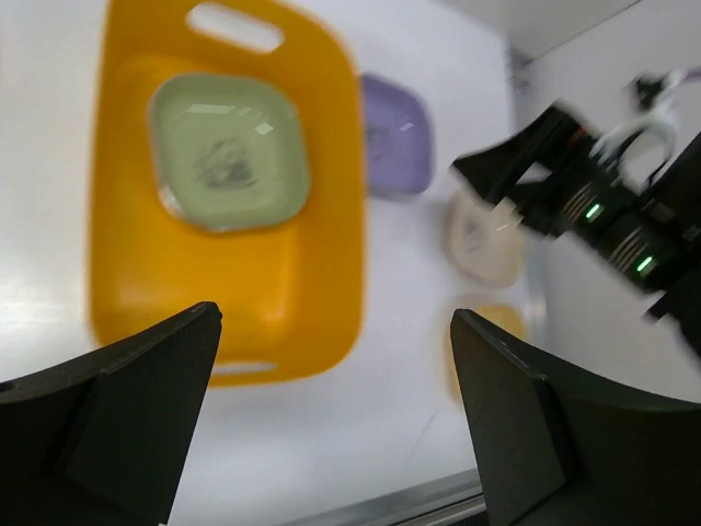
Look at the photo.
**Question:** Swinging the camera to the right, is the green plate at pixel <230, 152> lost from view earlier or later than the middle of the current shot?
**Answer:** Earlier.

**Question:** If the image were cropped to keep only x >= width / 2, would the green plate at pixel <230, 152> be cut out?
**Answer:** Yes.

